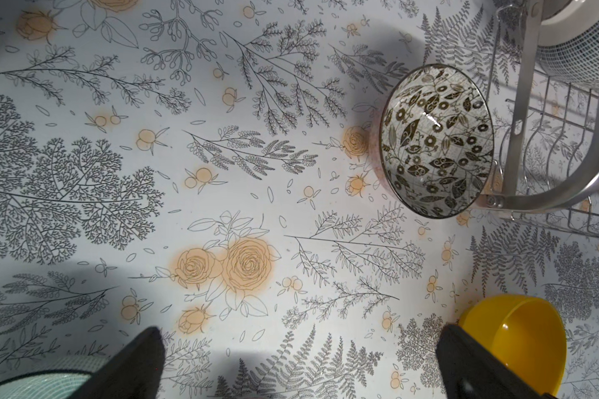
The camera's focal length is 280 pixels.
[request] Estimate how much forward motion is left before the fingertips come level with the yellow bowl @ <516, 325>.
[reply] About 14.7cm
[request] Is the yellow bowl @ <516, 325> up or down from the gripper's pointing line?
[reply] Down
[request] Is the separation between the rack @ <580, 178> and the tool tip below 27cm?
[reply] Yes
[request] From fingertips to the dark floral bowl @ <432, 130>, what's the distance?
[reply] About 24.5cm
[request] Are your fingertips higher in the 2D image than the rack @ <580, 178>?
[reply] No
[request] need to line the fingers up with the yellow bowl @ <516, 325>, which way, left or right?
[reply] Right
